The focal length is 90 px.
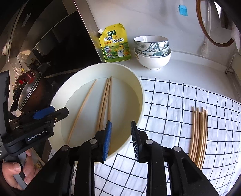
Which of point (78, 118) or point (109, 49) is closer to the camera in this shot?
point (78, 118)

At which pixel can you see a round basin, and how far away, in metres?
(135, 78), 0.211 metres

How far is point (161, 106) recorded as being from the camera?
23.7 centimetres

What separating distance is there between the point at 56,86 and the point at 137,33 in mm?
433

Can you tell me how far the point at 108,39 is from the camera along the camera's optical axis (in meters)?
0.330

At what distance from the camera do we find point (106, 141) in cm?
7.8

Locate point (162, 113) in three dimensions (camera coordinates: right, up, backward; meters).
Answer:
(0.109, -0.028, -0.227)

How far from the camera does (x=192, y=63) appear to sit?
302 mm

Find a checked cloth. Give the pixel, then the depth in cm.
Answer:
(166,105), 23.5 cm

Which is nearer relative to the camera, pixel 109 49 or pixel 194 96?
pixel 194 96

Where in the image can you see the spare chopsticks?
(199, 135)

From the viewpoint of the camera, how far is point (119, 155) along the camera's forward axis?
19.9 cm

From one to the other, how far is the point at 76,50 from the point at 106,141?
426mm

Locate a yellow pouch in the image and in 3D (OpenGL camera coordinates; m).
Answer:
(115,45), at (-0.023, 0.251, -0.346)

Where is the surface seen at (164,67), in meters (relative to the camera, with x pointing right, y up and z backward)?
(0.170, 0.138, -0.317)

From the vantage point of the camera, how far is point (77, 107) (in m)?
0.277

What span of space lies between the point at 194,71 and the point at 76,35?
509mm

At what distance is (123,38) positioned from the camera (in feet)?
1.046

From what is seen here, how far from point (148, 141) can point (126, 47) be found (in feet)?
1.261

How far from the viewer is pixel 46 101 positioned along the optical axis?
0.890 feet

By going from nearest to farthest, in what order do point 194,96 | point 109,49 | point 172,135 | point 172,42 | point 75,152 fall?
1. point 75,152
2. point 172,135
3. point 194,96
4. point 172,42
5. point 109,49
